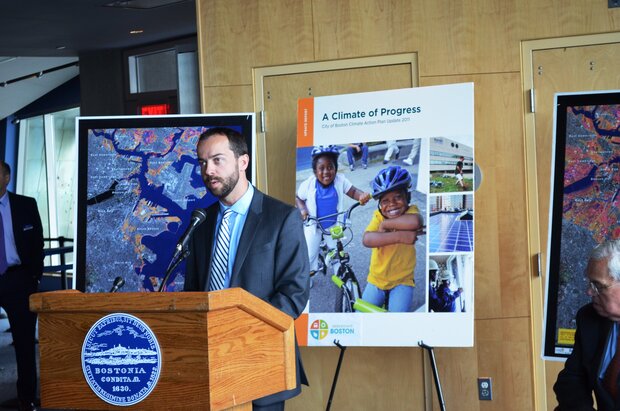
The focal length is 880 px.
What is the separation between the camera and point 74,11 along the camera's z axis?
8.38 metres

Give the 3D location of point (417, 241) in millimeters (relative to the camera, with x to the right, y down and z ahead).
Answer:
(537, 180, 4410)

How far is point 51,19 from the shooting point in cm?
872

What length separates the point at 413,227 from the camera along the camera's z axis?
4.43 m

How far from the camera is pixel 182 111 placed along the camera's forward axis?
628 centimetres

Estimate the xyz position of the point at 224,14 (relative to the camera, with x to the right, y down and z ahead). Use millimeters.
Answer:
(-526, -1175, 5434)

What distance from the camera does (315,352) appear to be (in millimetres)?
5246

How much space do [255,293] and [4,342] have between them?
7.69m

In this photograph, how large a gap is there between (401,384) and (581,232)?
1590 mm

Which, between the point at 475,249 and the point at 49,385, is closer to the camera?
the point at 49,385

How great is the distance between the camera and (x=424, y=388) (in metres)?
5.06

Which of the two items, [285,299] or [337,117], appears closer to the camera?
[285,299]

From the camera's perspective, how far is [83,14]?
855cm

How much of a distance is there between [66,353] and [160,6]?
6.49m

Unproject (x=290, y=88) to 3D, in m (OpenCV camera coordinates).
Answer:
(-0.12, -0.70, 5.29)

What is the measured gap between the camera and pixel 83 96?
10828mm

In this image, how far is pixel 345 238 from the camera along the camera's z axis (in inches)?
181

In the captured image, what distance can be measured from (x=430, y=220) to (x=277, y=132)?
132 centimetres

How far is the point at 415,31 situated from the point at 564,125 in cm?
135

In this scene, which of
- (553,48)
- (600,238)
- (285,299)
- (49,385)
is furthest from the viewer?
(553,48)

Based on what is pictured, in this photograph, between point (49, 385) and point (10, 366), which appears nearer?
point (49, 385)

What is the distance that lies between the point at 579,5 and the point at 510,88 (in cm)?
57

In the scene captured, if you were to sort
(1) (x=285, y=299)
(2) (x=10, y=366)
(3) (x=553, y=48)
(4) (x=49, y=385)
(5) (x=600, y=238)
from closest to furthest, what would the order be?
(4) (x=49, y=385) < (1) (x=285, y=299) < (5) (x=600, y=238) < (3) (x=553, y=48) < (2) (x=10, y=366)
